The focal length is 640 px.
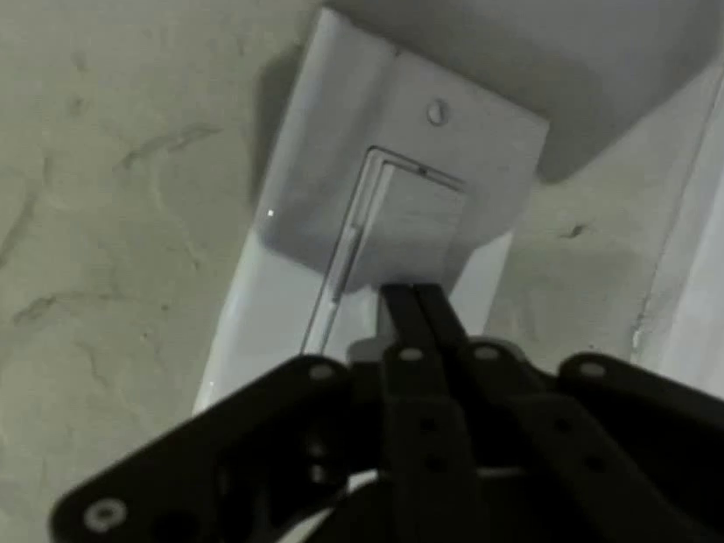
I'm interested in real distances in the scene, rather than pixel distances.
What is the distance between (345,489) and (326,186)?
0.246ft

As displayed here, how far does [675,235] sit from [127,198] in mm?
182

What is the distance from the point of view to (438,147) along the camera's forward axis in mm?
177

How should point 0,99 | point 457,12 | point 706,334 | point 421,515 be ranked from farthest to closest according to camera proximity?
point 706,334, point 457,12, point 0,99, point 421,515

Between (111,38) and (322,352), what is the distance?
92 mm

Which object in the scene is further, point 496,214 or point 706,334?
point 706,334

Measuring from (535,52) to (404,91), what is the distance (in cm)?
5.0

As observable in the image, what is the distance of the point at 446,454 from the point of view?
9.3 cm

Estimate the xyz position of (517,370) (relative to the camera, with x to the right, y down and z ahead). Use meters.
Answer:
(0.029, 0.019, 0.126)

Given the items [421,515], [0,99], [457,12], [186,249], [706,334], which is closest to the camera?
[421,515]

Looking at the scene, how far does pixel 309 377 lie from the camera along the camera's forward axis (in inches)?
4.63

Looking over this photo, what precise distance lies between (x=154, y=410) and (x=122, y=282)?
34 millimetres

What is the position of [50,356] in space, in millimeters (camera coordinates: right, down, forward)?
(-73, 20, 144)

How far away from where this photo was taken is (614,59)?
20.9 centimetres

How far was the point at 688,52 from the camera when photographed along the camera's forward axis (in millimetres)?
223

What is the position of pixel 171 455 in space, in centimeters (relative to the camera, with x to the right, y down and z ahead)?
(-2.9, 2.8, 9.5)

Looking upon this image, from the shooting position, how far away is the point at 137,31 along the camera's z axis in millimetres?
143

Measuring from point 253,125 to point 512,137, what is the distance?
0.076 meters

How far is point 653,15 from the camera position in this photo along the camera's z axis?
0.214 metres

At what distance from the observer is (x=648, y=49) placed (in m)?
0.215

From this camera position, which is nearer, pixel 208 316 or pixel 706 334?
pixel 208 316

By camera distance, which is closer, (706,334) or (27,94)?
(27,94)

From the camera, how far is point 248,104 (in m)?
0.158
